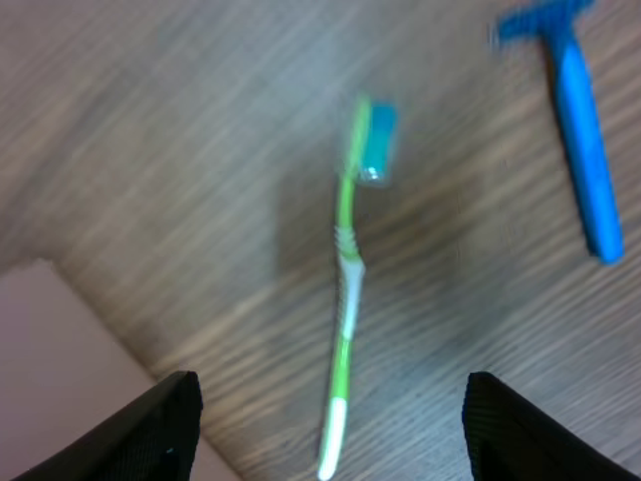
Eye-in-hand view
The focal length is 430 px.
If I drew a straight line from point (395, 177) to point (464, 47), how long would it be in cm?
6.2 cm
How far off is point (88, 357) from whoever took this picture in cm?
19.7 cm
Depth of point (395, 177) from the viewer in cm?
19.8 cm
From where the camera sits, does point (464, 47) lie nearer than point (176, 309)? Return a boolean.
true
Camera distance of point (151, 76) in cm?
19.6 cm
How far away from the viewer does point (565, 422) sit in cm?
21.7 cm
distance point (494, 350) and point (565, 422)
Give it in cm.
5.5 cm
